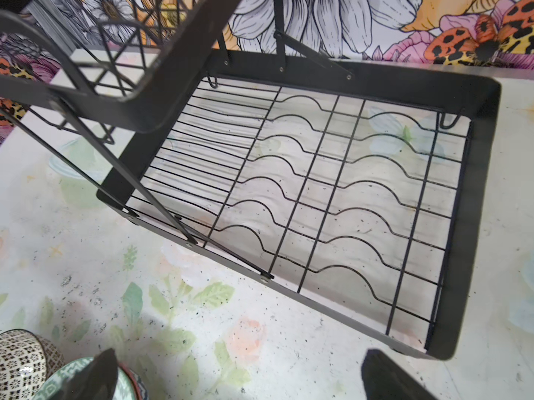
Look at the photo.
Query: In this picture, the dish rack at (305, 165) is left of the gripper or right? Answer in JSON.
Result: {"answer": "right"}
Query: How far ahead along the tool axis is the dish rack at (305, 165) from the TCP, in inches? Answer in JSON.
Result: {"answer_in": 10.8}
